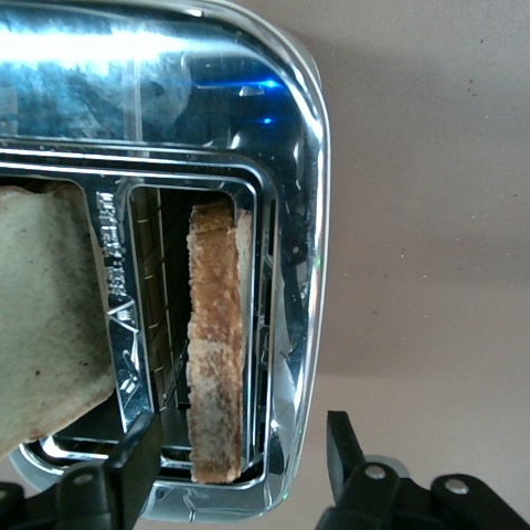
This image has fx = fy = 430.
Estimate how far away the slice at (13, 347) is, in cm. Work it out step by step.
Real size ≈ 9.3 cm
Edges: (13, 188), (13, 447)
Size in pixels = 447 - 188 = 259 px
Distance from the camera = focal length × real size / size in pixels = 430 × 9.3 / 259 = 15.4 cm
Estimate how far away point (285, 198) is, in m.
0.140
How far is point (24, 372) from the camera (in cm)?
15.4
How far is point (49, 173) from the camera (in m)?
0.141
